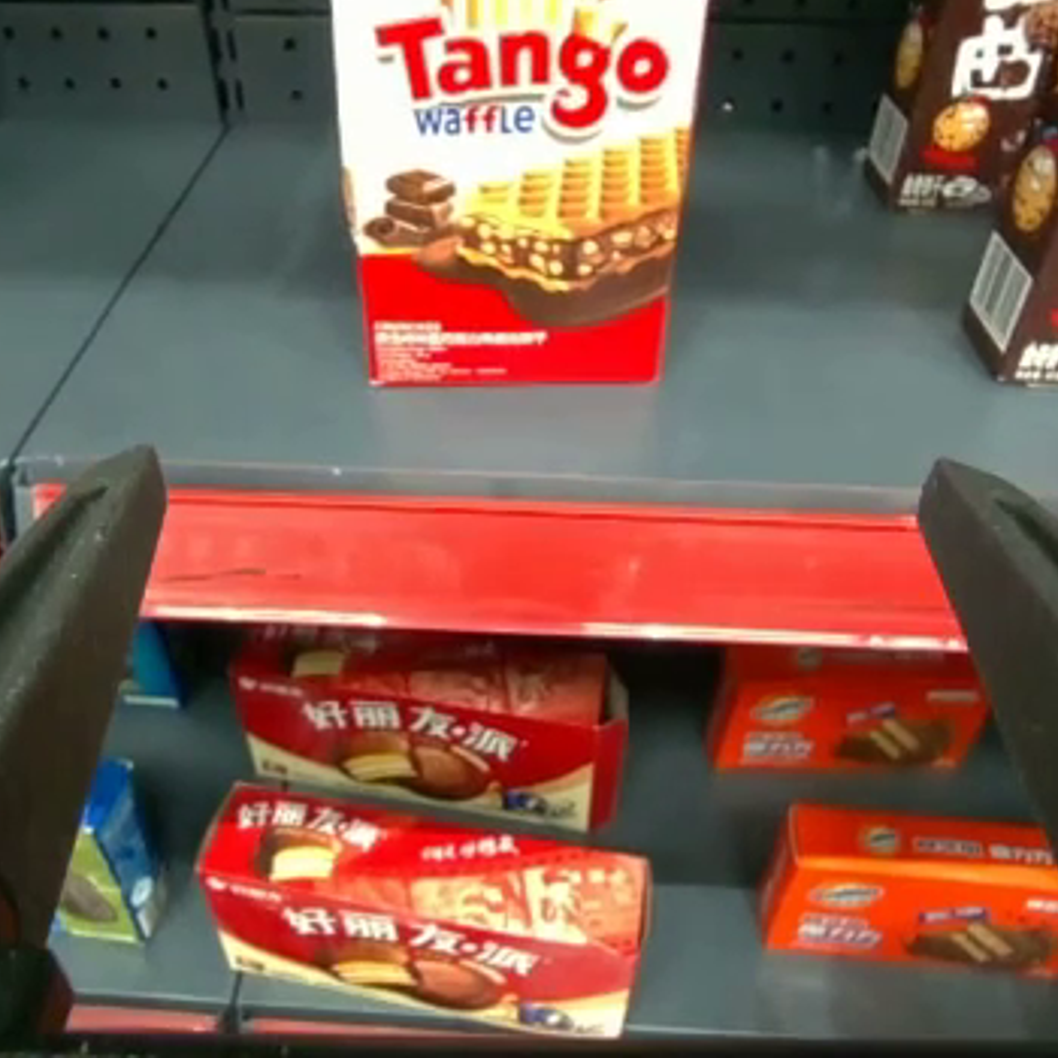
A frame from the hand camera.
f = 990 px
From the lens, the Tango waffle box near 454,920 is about 478 millimetres away.
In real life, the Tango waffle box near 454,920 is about 223 millimetres long.
